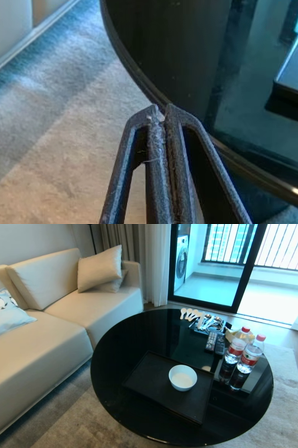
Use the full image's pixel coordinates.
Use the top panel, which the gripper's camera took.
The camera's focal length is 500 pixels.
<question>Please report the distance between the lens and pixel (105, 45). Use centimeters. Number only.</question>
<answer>138</answer>
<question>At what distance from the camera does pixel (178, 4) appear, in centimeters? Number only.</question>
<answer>71</answer>
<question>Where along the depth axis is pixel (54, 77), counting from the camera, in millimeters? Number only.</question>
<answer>1278</answer>
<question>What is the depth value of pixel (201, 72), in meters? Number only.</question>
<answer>0.60</answer>
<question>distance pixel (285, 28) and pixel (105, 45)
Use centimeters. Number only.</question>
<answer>76</answer>
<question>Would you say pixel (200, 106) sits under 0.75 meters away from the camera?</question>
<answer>Yes.</answer>
